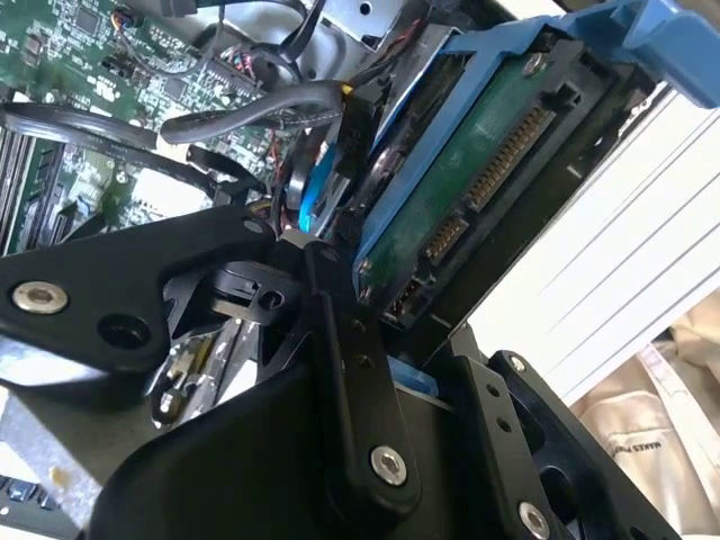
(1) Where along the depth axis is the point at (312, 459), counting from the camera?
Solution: 2.7 in
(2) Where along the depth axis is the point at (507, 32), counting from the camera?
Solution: 4.2 in
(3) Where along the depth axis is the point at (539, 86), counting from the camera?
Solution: 3.5 in
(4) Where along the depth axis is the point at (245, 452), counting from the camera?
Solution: 2.5 in
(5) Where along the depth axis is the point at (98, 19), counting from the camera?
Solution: 10.6 in
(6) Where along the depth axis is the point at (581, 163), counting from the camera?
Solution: 3.4 in
